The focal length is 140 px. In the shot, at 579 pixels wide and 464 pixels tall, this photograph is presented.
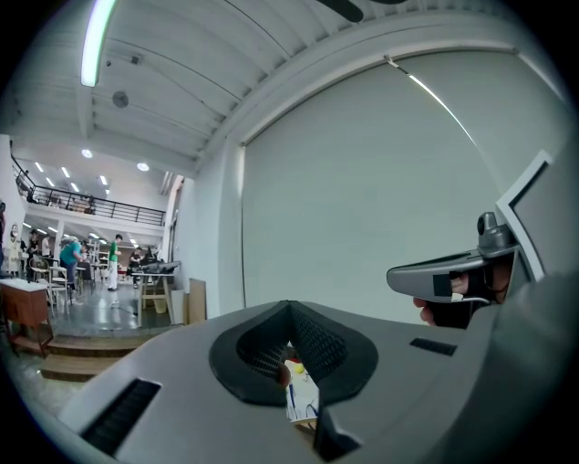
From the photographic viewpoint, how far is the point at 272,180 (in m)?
1.10

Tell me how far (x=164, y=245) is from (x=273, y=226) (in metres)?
6.17

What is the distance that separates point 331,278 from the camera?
703 mm

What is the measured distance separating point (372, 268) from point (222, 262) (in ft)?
3.52

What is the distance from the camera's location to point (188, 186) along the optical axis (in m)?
2.35

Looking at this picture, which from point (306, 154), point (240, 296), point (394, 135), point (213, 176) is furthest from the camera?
point (213, 176)

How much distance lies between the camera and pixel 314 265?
780 millimetres

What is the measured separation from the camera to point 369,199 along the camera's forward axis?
0.63 meters

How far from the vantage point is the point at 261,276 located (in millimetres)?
1033

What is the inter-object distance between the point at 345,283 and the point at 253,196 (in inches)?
40.60

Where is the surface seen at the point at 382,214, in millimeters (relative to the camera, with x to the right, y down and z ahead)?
(448, -85, 589)

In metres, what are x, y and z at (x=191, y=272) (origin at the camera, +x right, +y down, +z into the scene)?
(-1.261, 0.529, 1.521)

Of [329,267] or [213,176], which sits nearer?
[329,267]

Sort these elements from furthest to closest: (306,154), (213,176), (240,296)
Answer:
(213,176)
(240,296)
(306,154)

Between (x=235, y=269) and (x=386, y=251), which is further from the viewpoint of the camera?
(x=235, y=269)

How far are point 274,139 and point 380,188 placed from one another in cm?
105.3

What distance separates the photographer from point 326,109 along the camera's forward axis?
844 mm

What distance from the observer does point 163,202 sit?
17.282 ft

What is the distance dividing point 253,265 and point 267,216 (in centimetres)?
42.7

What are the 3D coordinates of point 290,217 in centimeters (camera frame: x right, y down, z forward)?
(0.6, -9.7, 93.1)

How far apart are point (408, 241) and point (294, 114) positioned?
135.0 centimetres

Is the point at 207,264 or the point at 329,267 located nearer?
the point at 329,267

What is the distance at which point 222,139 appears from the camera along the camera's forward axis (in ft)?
4.80
